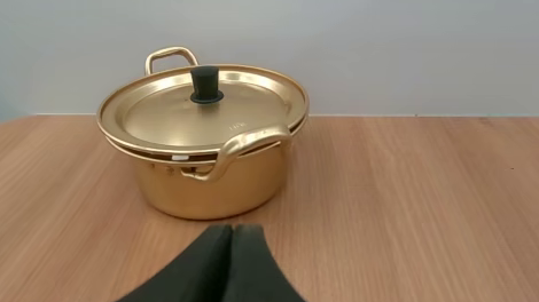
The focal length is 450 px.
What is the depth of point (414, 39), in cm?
45.7
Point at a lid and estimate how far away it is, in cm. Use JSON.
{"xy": [201, 104], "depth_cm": 35.6}
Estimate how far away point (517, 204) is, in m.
0.36
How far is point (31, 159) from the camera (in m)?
0.44
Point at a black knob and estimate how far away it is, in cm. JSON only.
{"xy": [205, 82], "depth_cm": 35.5}
